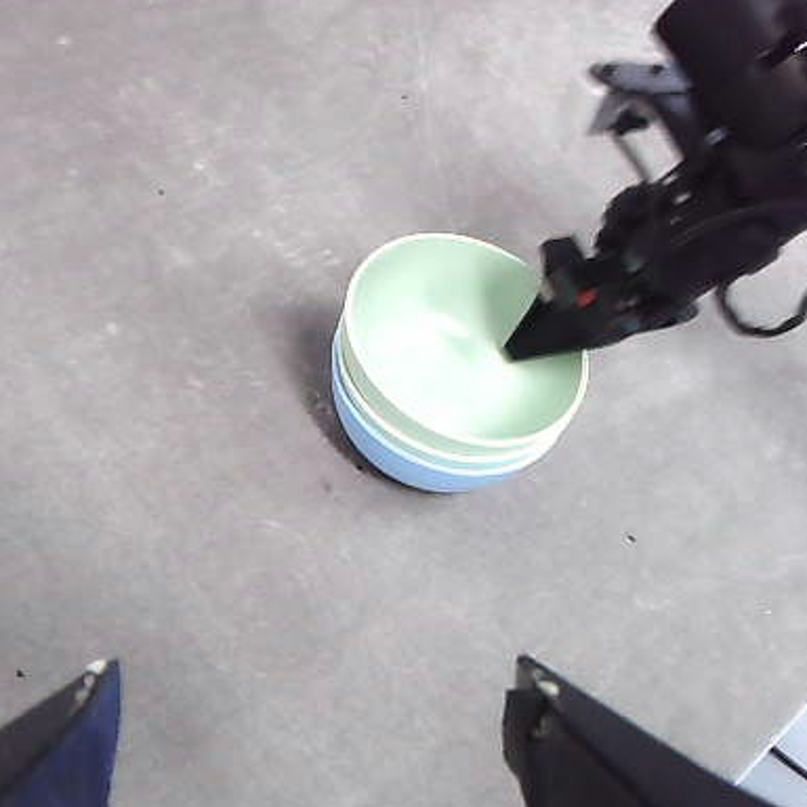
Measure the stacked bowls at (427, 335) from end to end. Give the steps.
True size ≈ 15.2 cm
Endpoints: (375, 252), (513, 471)
Size in pixels = √((513 - 375)² + (471 - 252)²) = 259 px
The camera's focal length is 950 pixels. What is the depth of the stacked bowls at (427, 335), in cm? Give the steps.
Depth = focal length × true size / size in pixels = 950 × 15.2 / 259 = 55.8 cm
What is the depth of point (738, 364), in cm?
67.3
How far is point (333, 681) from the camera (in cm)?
48.4
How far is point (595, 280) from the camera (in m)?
0.492
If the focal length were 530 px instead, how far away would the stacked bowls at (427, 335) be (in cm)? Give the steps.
Depth = focal length × true size / size in pixels = 530 × 15.2 / 259 = 31.1 cm
